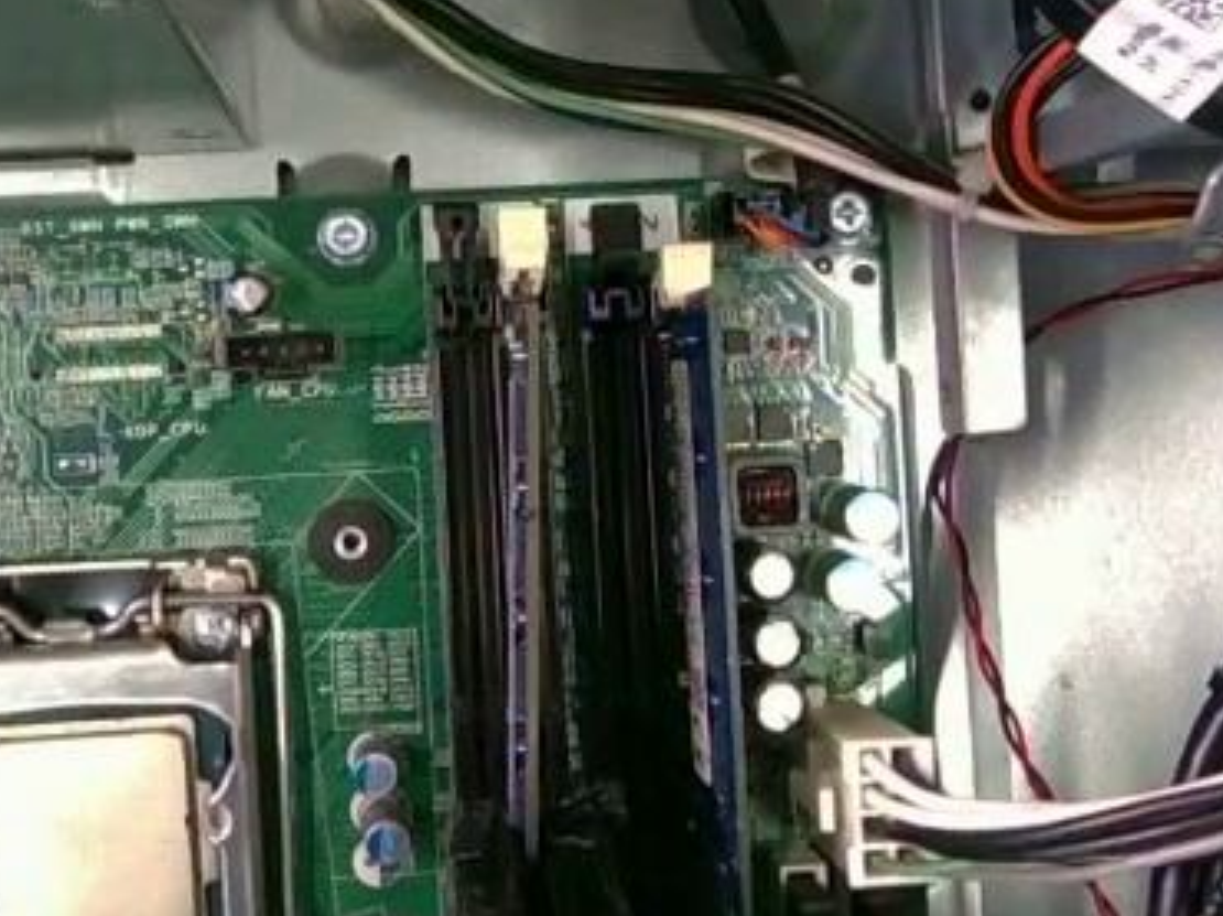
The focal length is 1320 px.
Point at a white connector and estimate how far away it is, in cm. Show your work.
Location: (851, 735)
Edges: (867, 709), (867, 887)
Apparent size = 887 - 709 = 178 px
Real size: about 2.2 cm
Distance = focal length * real size / apparent size = 1320 * 2.2 / 178 = 16.3 cm
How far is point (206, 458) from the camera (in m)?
0.186
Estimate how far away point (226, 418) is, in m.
0.186
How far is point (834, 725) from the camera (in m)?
0.172
